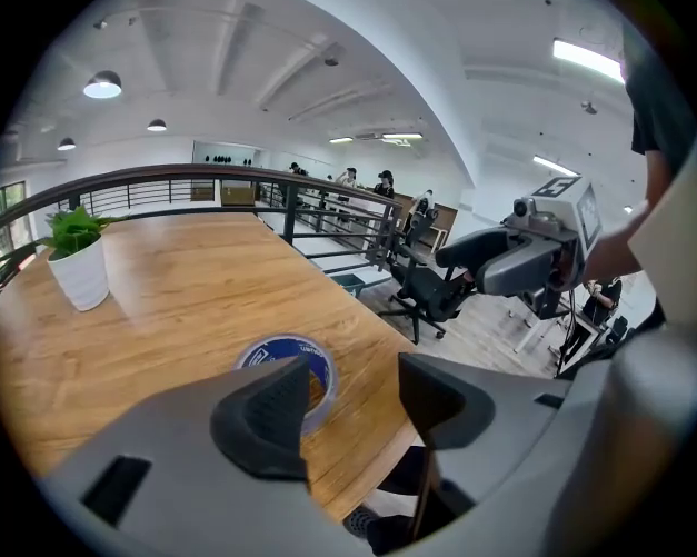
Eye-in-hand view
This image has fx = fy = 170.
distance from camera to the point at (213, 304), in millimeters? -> It's 219 mm away.
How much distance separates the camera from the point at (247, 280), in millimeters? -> Around 294 mm.
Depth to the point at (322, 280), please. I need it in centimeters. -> That's 36.6 cm.
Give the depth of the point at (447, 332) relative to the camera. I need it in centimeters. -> Estimated at 146.0 cm.
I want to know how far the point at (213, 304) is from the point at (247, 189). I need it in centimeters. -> Looks like 700.8 cm.
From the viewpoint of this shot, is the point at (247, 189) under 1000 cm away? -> Yes.
